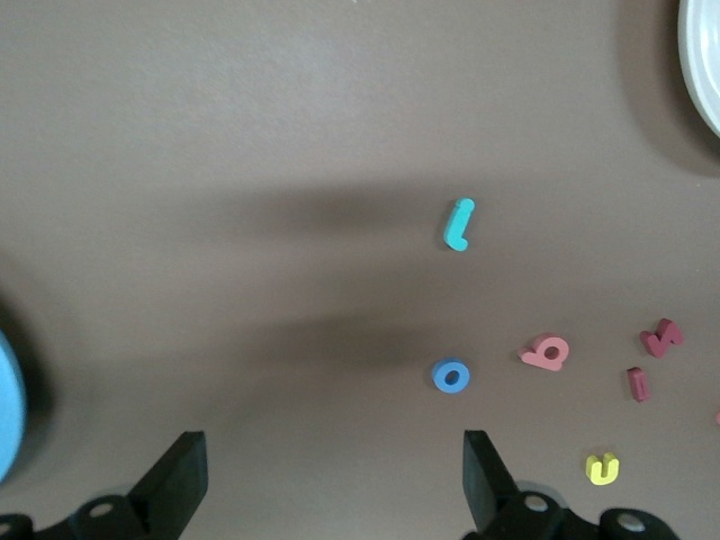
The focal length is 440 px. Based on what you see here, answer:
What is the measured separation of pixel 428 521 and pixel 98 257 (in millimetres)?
310

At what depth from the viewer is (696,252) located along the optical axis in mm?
307

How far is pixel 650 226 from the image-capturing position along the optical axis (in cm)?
29.7

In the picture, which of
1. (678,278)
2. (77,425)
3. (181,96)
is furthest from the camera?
(678,278)

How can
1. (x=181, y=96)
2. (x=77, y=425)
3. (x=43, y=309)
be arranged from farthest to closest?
1. (x=77, y=425)
2. (x=43, y=309)
3. (x=181, y=96)

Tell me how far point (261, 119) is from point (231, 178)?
0.038m

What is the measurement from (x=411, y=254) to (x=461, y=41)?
0.129 meters

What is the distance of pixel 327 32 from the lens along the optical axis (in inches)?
9.51

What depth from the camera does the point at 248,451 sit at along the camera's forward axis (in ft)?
1.023

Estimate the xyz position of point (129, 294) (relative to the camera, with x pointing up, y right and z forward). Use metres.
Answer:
(-0.012, -0.146, 0.271)

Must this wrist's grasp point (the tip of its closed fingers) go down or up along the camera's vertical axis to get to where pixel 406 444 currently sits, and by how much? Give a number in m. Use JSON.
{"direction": "down", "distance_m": 0.065}

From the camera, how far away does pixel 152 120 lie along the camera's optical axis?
24.5cm

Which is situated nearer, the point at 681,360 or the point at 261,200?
the point at 261,200

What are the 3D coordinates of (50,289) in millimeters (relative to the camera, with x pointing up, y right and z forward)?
(-9, -192, 264)

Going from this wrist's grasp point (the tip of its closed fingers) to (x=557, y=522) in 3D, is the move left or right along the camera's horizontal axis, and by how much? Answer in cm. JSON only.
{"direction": "right", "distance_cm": 5.4}

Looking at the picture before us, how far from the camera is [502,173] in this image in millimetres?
276

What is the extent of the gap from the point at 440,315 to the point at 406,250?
53 millimetres

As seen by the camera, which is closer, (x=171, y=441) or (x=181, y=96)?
(x=181, y=96)

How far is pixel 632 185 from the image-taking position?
11.30 inches

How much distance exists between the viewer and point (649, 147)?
281 millimetres

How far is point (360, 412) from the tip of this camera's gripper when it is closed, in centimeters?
15.4

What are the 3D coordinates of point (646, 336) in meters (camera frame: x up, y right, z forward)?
(-0.045, 0.207, 0.317)

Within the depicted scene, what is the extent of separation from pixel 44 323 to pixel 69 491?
12.6cm

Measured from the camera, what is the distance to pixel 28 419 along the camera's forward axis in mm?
286

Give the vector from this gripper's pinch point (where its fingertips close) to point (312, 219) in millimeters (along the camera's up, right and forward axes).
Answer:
(96, -21, 107)

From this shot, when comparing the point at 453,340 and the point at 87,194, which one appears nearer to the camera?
the point at 87,194

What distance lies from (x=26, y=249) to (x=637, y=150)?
38.4cm
